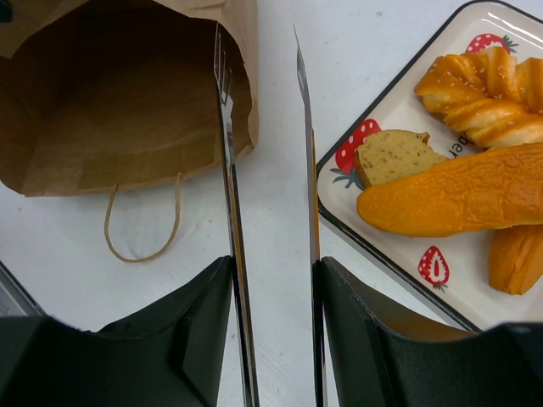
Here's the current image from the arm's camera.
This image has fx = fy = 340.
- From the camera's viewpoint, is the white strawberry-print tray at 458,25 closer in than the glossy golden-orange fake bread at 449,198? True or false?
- false
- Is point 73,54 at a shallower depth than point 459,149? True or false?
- false
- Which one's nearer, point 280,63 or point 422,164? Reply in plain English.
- It's point 422,164.
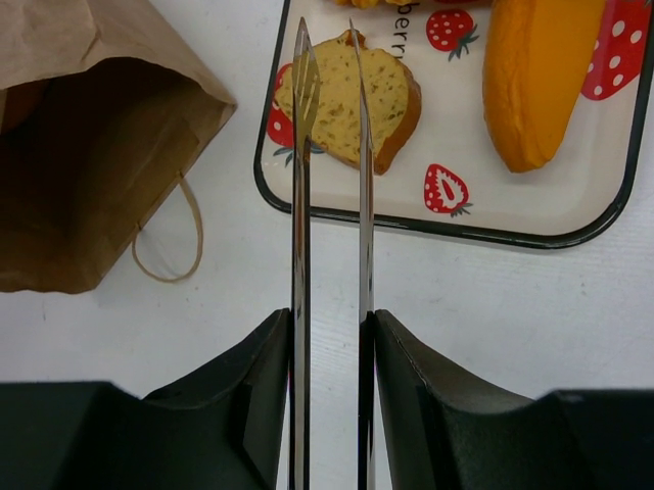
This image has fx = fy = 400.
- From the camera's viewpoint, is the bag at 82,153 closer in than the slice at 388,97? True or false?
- false
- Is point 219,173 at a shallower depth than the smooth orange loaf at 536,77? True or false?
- false
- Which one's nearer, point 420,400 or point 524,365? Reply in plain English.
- It's point 420,400.
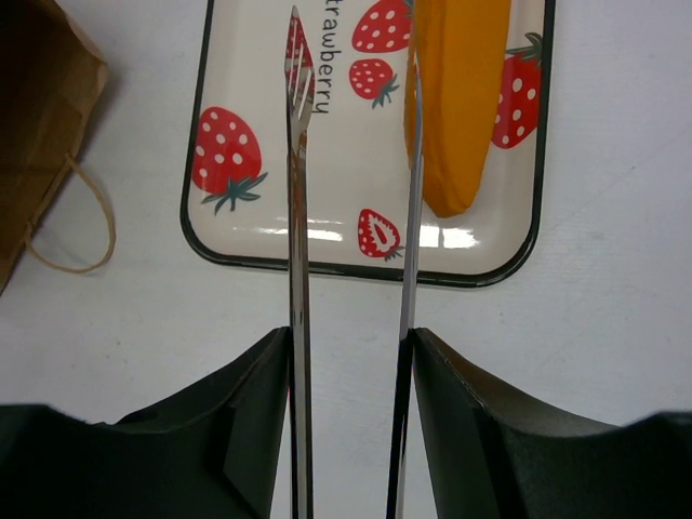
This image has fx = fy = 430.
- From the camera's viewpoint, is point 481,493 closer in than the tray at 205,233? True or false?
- true
